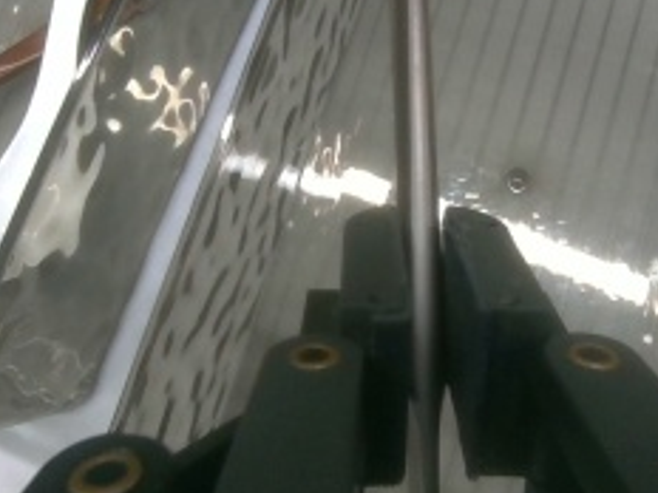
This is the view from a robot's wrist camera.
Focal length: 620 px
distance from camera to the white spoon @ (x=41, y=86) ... 23 centimeters
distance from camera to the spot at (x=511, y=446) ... 8 centimeters
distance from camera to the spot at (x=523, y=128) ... 22 centimeters
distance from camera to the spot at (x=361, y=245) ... 9 centimeters
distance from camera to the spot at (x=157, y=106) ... 20 centimeters
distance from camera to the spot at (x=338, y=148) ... 22 centimeters
